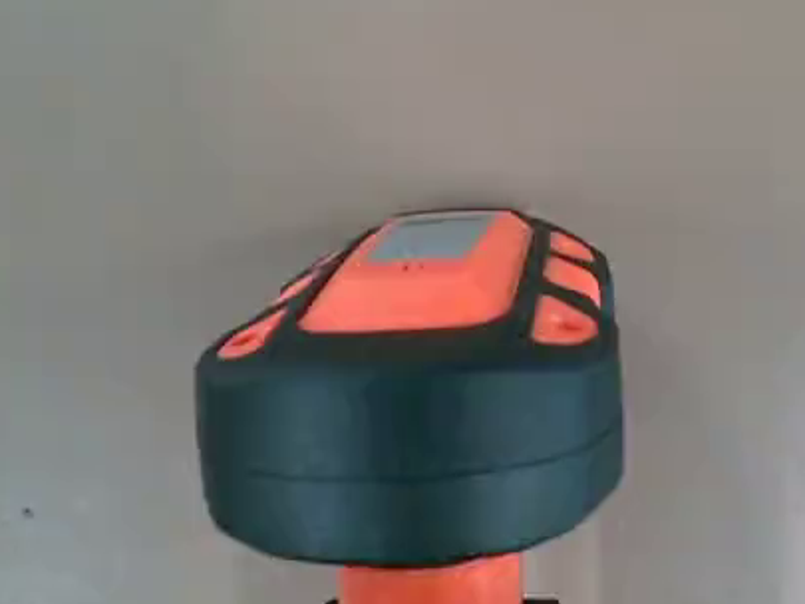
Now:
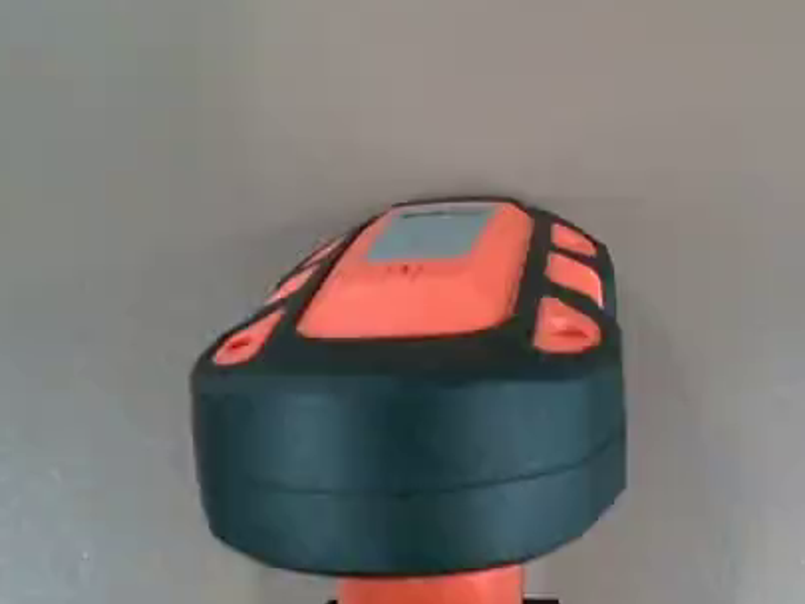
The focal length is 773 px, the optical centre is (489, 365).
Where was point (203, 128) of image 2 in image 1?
[221, 161]
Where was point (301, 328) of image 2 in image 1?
moved
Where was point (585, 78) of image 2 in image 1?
[577, 108]
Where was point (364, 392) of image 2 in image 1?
moved
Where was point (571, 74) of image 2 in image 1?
[564, 104]
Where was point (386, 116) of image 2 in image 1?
[392, 147]
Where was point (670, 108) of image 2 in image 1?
[658, 134]
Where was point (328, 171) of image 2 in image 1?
[339, 200]
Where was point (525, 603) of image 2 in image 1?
on the gripper
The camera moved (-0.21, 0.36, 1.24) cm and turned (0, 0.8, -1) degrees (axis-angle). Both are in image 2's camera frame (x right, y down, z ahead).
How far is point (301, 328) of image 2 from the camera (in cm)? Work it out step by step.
Same point in image 1: it moved, so can't triangulate
Depth by eye ≈ 12.1 cm
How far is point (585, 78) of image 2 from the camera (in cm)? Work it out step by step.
Same point in image 1: (577, 108)
Lens distortion: small
With the camera's turn undone = (577, 108) rotated by (0, -0.8, 1) degrees = (571, 110)
Disparity in y = 110 − 78 = 32 px
Pixels from centre = 110 − 365 = -255 px
Depth = (focal length × move down − pixels from centre × move ahead) ÷ disparity = (773 × 0.36 − (-255) × 1.24) ÷ 32 = (278.28 − (-316.2)) ÷ 32 = 594.48 ÷ 32 = 18.6 cm
